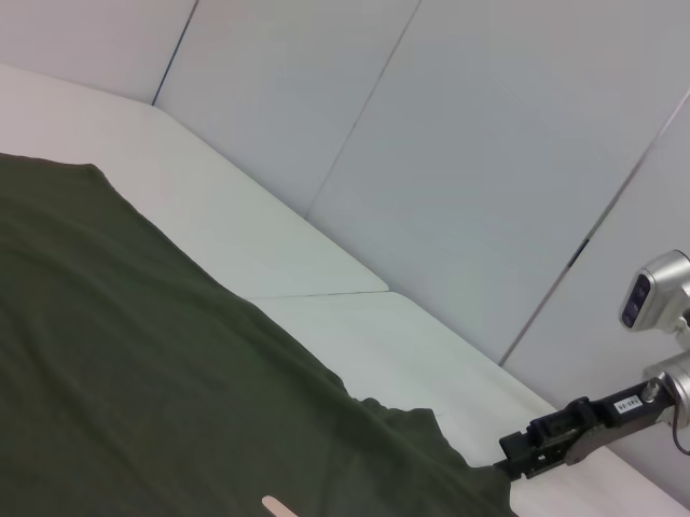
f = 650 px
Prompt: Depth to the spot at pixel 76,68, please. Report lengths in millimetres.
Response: 1004

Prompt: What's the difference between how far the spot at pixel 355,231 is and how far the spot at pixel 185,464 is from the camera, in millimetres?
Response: 573

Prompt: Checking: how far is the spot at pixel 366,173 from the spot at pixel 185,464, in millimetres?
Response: 626

